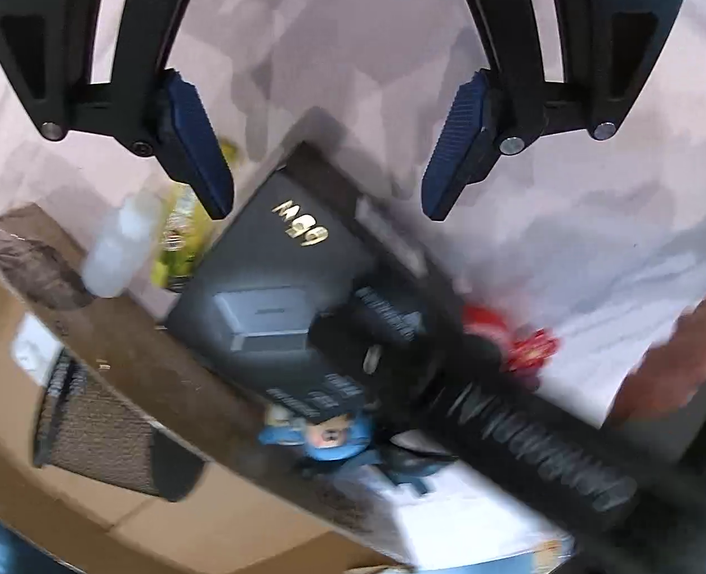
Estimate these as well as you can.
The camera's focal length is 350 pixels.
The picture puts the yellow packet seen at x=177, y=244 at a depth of 143 mm.
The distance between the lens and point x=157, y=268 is 147 mm.
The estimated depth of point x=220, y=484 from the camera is 220 mm.
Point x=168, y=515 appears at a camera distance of 225 mm.
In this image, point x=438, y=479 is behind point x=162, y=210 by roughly 118 mm.
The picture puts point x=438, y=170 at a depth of 94 mm.
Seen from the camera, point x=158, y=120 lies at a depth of 64 mm.
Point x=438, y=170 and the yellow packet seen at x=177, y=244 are 116 mm apart.
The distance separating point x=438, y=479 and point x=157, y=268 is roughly 264 mm.
